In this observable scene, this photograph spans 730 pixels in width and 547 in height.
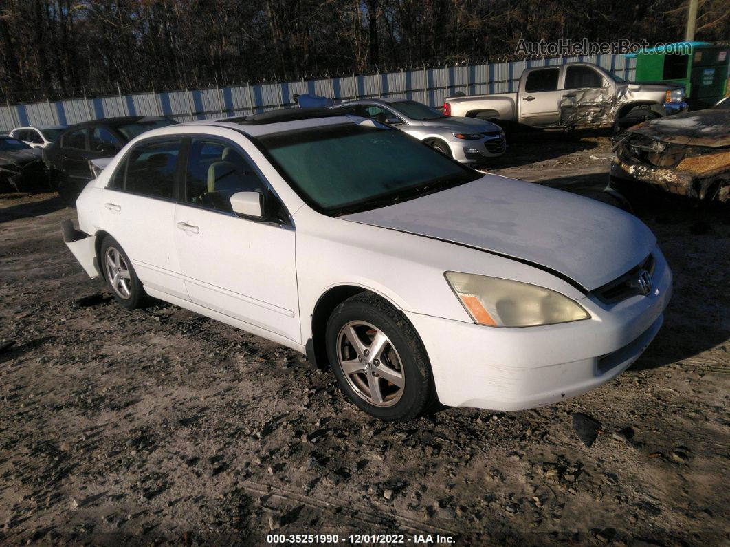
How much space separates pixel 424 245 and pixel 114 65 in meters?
32.6

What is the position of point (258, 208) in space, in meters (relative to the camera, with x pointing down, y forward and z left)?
(-0.37, 3.20, 0.62)

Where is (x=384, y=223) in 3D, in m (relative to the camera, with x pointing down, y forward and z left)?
(-0.28, 3.05, -0.11)

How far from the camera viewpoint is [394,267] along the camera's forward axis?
2.76 meters

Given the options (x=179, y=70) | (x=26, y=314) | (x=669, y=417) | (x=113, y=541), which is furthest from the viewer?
(x=179, y=70)

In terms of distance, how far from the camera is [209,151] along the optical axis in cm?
391

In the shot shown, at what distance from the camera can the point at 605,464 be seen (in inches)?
103

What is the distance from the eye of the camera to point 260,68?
29422 millimetres

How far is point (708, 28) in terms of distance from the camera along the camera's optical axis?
35344mm

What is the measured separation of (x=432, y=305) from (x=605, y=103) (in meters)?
12.8

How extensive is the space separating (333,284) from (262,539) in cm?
127

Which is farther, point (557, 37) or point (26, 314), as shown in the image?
point (557, 37)

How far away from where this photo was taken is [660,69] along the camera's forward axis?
16.7 meters

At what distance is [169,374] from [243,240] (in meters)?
1.16

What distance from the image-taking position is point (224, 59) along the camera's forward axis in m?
29.5

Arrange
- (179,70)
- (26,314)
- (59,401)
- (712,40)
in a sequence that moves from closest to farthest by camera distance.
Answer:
(59,401) → (26,314) → (179,70) → (712,40)

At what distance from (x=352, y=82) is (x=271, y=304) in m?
19.8

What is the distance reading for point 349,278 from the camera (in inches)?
114

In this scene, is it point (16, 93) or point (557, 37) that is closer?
point (16, 93)

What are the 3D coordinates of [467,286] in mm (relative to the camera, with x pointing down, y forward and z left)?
(61, 2586, -478)

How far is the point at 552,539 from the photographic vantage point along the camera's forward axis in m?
2.22

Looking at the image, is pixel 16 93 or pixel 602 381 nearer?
pixel 602 381

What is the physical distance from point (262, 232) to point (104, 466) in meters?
1.53
